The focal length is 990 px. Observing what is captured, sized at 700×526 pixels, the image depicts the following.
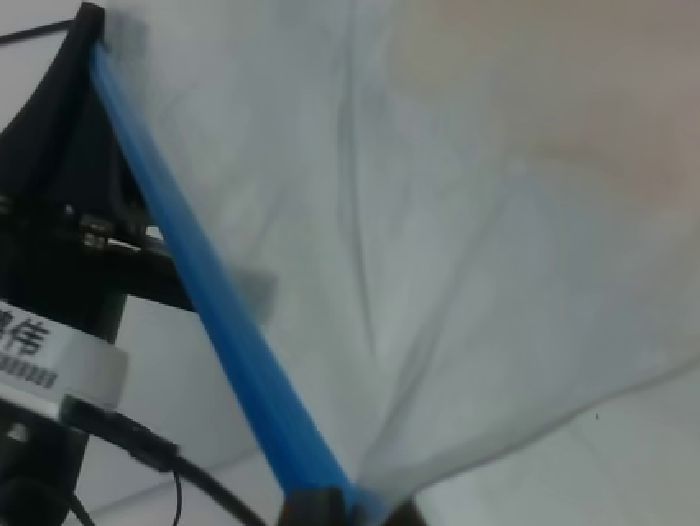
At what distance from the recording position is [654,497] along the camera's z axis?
29.7 cm

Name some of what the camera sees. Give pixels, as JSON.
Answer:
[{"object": "strip", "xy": [204, 301]}]

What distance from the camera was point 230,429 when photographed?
794 mm

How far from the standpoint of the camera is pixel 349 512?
0.106 m

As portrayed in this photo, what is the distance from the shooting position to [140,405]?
0.771m

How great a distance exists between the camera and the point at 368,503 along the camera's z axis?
0.359 feet

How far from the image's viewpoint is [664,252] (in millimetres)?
241
